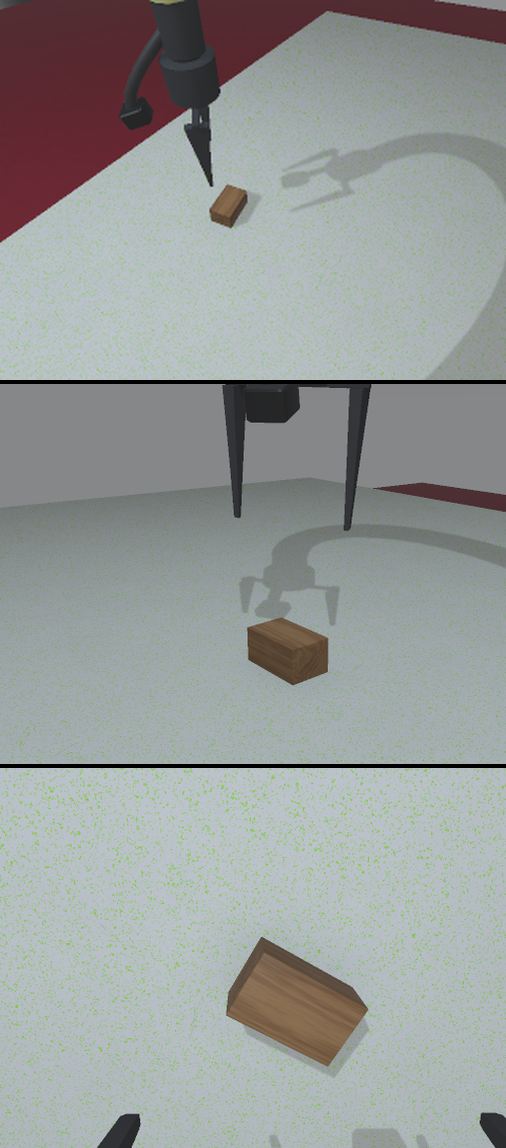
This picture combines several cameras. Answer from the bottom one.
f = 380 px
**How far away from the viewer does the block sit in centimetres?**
Maybe 22.1 centimeters.

